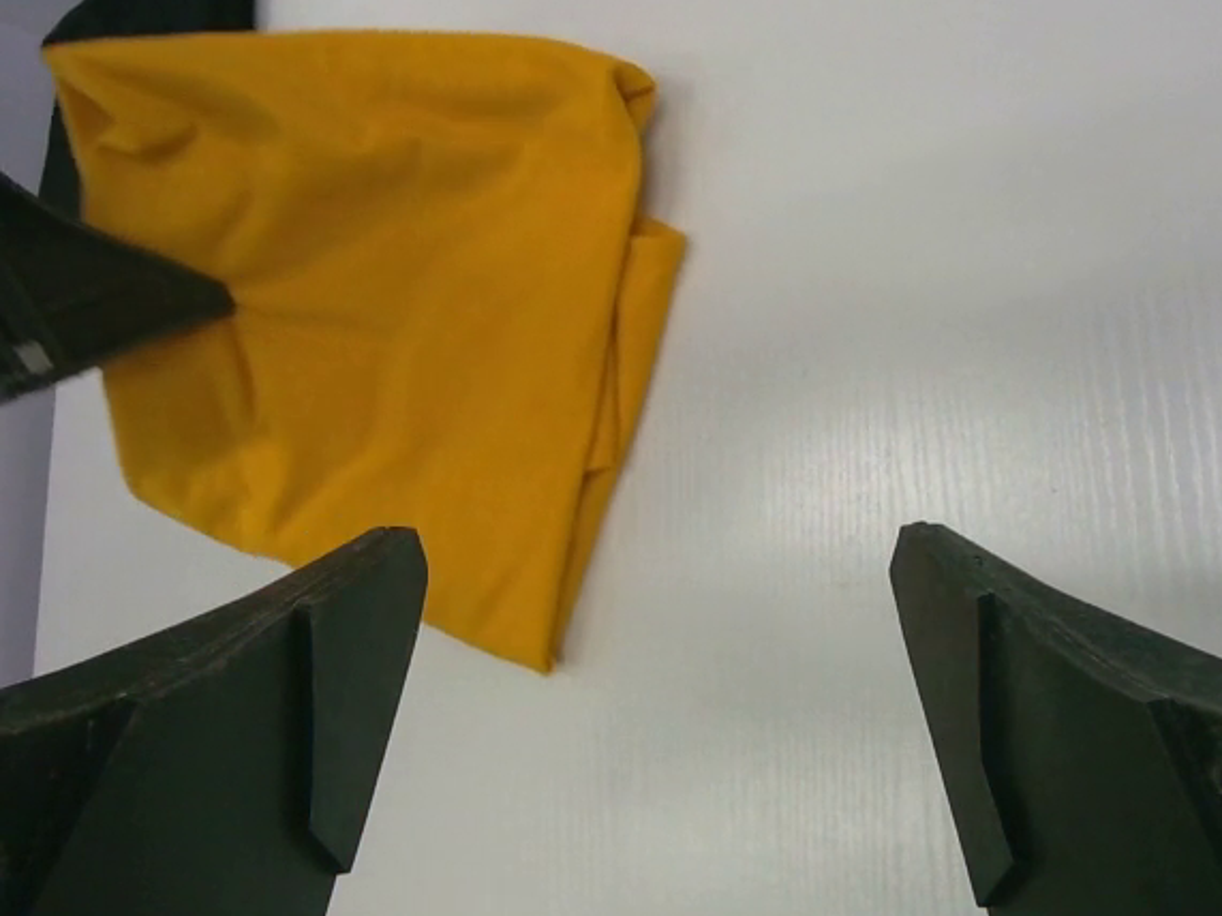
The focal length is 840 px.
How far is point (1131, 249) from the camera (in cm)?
23.8
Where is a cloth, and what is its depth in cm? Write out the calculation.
Location: (411, 202)
Opposite edges: (140, 352), (653, 352)
Apparent span = 653 - 140 = 513 px
Actual span: about 20.9 cm
Depth = focal length * actual span / apparent span = 840 * 20.9 / 513 = 34.2 cm
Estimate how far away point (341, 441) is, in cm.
37.0
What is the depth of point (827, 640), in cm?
27.6
